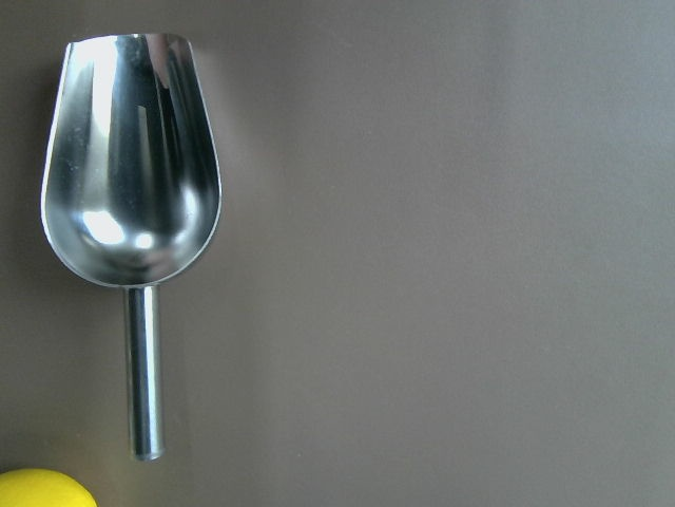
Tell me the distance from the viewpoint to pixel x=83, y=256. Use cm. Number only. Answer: 26.6
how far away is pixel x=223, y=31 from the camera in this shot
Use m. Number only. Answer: 0.287
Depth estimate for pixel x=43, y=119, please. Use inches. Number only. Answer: 11.6
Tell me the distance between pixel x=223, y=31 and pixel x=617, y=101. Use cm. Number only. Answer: 23.9
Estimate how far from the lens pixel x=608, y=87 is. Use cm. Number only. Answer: 29.1
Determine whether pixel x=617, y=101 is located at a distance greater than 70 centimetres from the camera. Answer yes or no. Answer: no
